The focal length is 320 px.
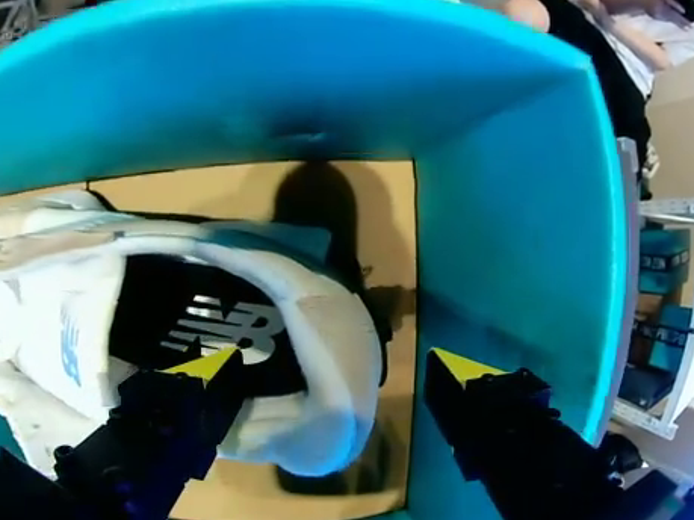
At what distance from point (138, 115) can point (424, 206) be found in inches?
6.06

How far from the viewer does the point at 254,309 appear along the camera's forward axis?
0.14m

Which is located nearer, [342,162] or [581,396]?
[581,396]

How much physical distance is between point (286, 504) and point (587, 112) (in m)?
0.29

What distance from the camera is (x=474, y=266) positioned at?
135 mm

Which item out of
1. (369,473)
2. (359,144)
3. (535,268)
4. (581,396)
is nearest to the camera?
(581,396)

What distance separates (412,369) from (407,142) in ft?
0.47

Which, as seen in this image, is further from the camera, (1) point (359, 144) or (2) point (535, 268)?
(1) point (359, 144)

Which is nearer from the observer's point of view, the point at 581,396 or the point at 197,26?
the point at 197,26

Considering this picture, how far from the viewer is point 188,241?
0.09m

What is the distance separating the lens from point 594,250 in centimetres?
7.0

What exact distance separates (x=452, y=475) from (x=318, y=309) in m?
0.15

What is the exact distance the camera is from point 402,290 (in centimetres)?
19.6

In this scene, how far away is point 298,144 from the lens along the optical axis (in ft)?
0.46

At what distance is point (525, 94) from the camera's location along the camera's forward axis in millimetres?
82

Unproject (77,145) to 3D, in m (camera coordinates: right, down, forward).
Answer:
(-0.113, -0.046, 0.092)

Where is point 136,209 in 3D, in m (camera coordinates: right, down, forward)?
(-0.124, -0.028, 0.157)

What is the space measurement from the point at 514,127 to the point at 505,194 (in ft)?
0.08

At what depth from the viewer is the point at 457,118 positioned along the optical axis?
0.369 feet

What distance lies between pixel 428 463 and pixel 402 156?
200 millimetres

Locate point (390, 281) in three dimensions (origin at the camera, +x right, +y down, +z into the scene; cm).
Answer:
(2.7, 1.4, 19.3)

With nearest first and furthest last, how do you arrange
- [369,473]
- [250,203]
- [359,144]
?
[359,144] → [250,203] → [369,473]

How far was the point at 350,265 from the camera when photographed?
18.7 centimetres
